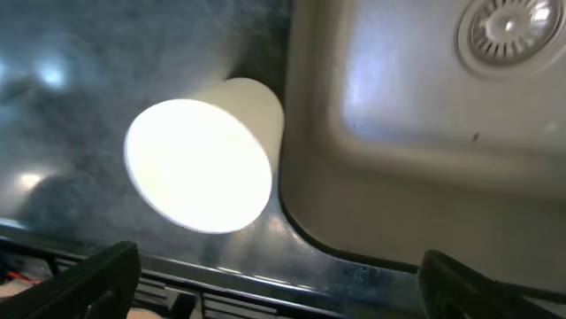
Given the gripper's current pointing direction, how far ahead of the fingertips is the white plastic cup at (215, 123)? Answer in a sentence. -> Ignoring sideways offset, the white plastic cup is ahead of the fingertips along the approach axis by 0.041 m.
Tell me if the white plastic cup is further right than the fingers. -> No.
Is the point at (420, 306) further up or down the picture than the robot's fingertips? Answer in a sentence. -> In the picture, the point at (420, 306) appears further down.
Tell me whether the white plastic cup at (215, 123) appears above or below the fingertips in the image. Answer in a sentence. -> The white plastic cup at (215, 123) appears above the fingertips in the image.
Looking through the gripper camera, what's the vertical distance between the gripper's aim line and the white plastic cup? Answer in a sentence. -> For the arm to point straight at the white plastic cup, its up/down shift in the gripper's own frame is 0.030 m up.
